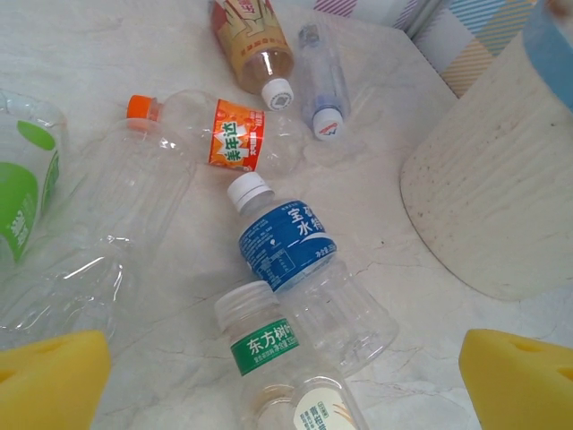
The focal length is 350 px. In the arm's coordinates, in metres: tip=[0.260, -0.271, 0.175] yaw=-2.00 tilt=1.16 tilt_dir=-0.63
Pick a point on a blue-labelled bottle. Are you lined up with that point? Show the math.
Blue-labelled bottle: pixel (286, 244)
Spot straight below the gripper: (172, 425)
Offset right in the picture ≈ 0.045 m
Offset up in the picture ≈ 0.101 m
Picture right, in the arm's axes = (cos(yaw), sin(yaw)) = (cos(-2.00), sin(-2.00)) = (-0.416, -0.909)
Picture up, in the arm's axes = (-sin(yaw), cos(yaw)) = (0.909, -0.416)
Move = offset right * picture right + offset up * picture up = 0.045 * (-0.416, -0.909) + 0.101 * (0.909, -0.416) = (0.073, -0.083) m
Target = tip + move = (0.260, -0.271) + (0.073, -0.083) = (0.333, -0.354) m
Length of the move = sqrt(0.073^2 + (-0.083)^2) = 0.111 m
Lined up (within 0.02 m)? 0.111 >= 0.02, so no
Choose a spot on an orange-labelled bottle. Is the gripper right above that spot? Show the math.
Orange-labelled bottle: pixel (235, 134)
Spot straight below the gripper: (172, 425)
Offset right in the picture ≈ 0.002 m
Offset up in the picture ≈ 0.199 m
Picture right, in the arm's axes = (cos(yaw), sin(yaw)) = (cos(-2.00), sin(-2.00)) = (-0.416, -0.909)
Picture up, in the arm's axes = (-sin(yaw), cos(yaw)) = (0.909, -0.416)
Move = offset right * picture right + offset up * picture up = 0.002 * (-0.416, -0.909) + 0.199 * (0.909, -0.416) = (0.180, -0.085) m
Target = tip + move = (0.260, -0.271) + (0.180, -0.085) = (0.440, -0.356) m
Length of the move = sqrt(0.180^2 + (-0.085)^2) = 0.199 m
Lined up (within 0.02 m)? 0.199 >= 0.02, so no
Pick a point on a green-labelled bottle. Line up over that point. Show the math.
Green-labelled bottle: pixel (269, 345)
Spot straight below the gripper: (172, 425)
Offset right in the picture ≈ 0.039 m
Offset up in the picture ≈ 0.038 m
Picture right, in the arm's axes = (cos(yaw), sin(yaw)) = (cos(-2.00), sin(-2.00)) = (-0.416, -0.909)
Picture up, in the arm's axes = (-sin(yaw), cos(yaw)) = (0.909, -0.416)
Move = offset right * picture right + offset up * picture up = 0.039 * (-0.416, -0.909) + 0.038 * (0.909, -0.416) = (0.018, -0.051) m
Target = tip + move = (0.260, -0.271) + (0.018, -0.051) = (0.278, -0.322) m
Length of the move = sqrt(0.018^2 + (-0.051)^2) = 0.054 m
Lined up before the move (within 0.02 m)? 0.054 >= 0.02, so no
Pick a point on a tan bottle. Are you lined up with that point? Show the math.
Tan bottle: pixel (255, 40)
Spot straight below the gripper: (172, 425)
Offset right in the picture ≈ 0.008 m
Offset up in the picture ≈ 0.337 m
Picture right, in the arm's axes = (cos(yaw), sin(yaw)) = (cos(-2.00), sin(-2.00)) = (-0.416, -0.909)
Picture up, in the arm's axes = (-sin(yaw), cos(yaw)) = (0.909, -0.416)
Move = offset right * picture right + offset up * picture up = 0.008 * (-0.416, -0.909) + 0.337 * (0.909, -0.416) = (0.303, -0.147) m
Target = tip + move = (0.260, -0.271) + (0.303, -0.147) = (0.563, -0.418) m
Length of the move = sqrt(0.303^2 + (-0.147)^2) = 0.337 m
Lined up (within 0.02 m)? 0.337 >= 0.02, so no
